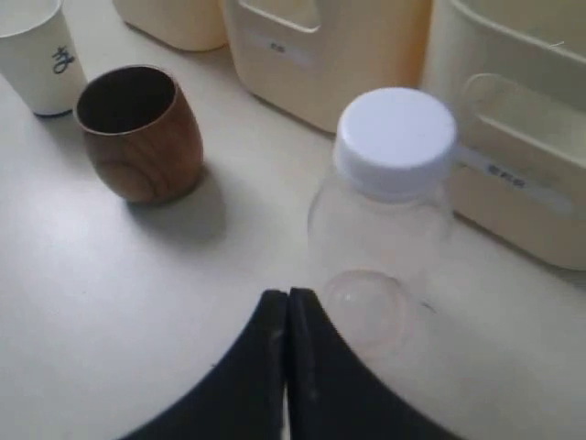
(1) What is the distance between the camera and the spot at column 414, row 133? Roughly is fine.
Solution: It's 148 mm away.
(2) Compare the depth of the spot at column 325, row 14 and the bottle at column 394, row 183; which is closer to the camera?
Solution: It looks like the bottle at column 394, row 183 is nearer.
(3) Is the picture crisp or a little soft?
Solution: A little soft and blurry
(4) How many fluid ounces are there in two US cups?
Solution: 16 fluid ounces
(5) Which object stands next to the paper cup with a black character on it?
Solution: A round brown wooden cup stands next to it.
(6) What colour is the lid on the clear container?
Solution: The lid on the clear container is white.
